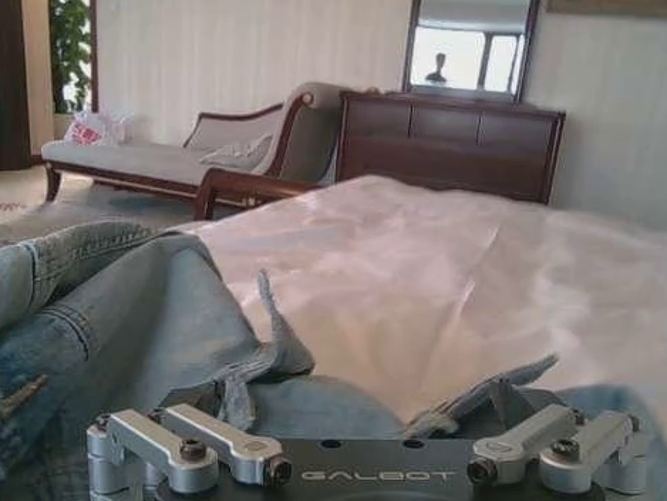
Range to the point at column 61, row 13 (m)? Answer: Estimated at 5.122 metres.
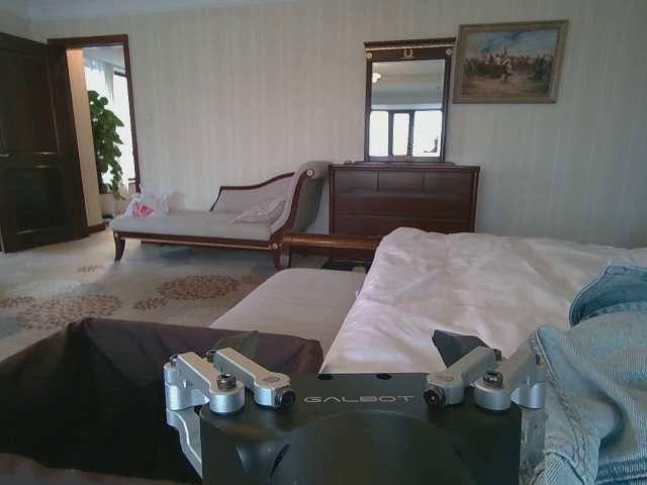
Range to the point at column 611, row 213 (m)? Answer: Estimated at 3.302 metres.
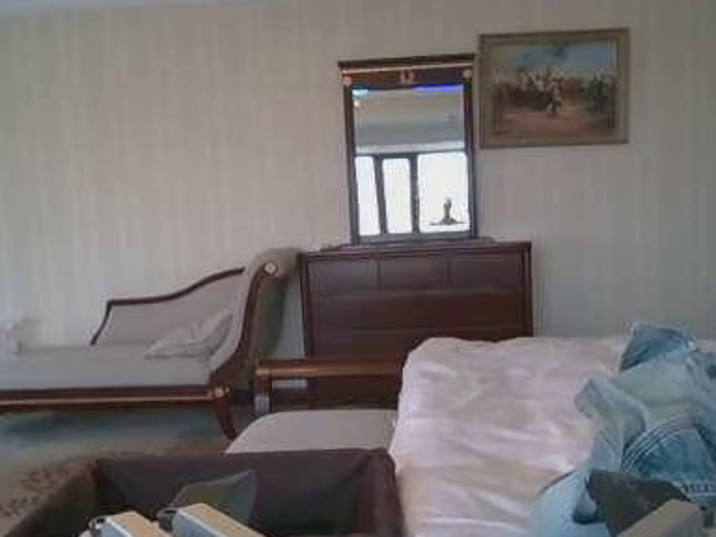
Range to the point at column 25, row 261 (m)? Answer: Estimated at 4.324 metres.
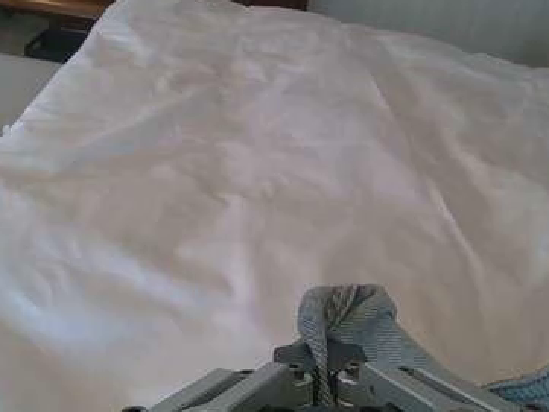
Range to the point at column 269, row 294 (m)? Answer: Estimated at 0.432 metres.
